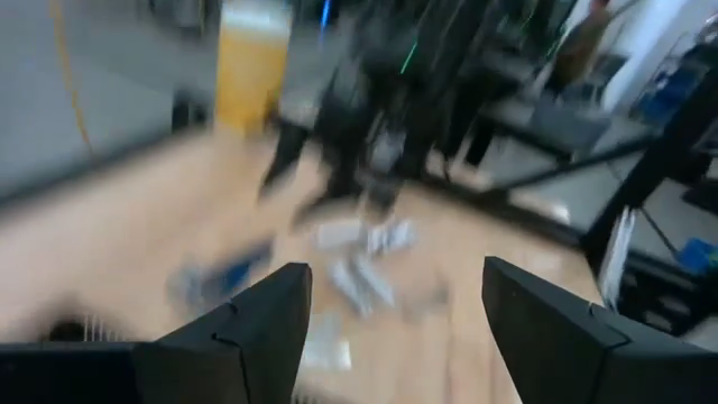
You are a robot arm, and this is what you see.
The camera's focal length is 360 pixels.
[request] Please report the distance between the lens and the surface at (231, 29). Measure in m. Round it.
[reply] The surface at (231, 29) sits about 0.54 meters away.
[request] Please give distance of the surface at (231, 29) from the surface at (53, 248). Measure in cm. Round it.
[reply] The distance is about 37 centimeters.
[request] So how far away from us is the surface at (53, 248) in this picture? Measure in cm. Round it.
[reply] Around 36 centimeters.
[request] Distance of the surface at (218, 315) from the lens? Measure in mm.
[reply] Estimated at 69 millimeters.
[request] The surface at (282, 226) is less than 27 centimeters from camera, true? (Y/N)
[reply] N.
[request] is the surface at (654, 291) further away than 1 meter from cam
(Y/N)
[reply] N.
